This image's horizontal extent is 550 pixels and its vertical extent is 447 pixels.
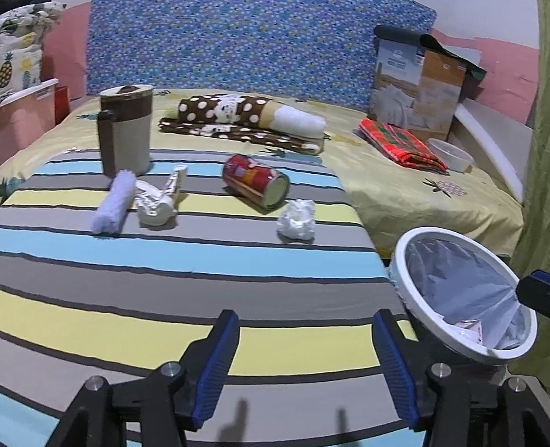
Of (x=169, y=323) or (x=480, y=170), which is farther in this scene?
(x=480, y=170)

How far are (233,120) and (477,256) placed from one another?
71.4cm

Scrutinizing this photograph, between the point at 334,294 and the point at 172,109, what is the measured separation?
2.438ft

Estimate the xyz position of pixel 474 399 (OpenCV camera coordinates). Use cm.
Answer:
(5.8, 5.2, 5.3)

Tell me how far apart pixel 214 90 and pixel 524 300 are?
1.46 metres

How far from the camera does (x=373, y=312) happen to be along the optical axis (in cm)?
24.2

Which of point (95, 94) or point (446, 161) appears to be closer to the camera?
point (446, 161)

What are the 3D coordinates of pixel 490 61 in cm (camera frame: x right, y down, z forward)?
(107.7, -88.4, 92.6)

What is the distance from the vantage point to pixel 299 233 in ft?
1.01

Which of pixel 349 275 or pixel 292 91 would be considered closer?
pixel 349 275

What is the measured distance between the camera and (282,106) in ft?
2.53

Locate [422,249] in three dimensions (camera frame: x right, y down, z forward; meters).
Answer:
(0.228, 0.038, 0.385)

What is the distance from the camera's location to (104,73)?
1.14m

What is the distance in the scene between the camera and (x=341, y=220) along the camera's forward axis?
36.7cm

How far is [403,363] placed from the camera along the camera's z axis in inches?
2.89

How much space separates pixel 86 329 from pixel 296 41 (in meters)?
1.49

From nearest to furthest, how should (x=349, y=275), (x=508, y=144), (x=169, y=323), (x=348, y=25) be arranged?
(x=169, y=323) < (x=349, y=275) < (x=508, y=144) < (x=348, y=25)

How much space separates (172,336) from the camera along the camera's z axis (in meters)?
0.20

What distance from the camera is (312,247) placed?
31.1 centimetres

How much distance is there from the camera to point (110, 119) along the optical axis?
29.7 cm

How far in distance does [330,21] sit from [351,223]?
1.35 meters

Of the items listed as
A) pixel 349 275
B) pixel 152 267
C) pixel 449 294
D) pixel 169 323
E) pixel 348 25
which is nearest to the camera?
pixel 169 323

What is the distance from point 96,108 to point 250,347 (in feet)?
4.17
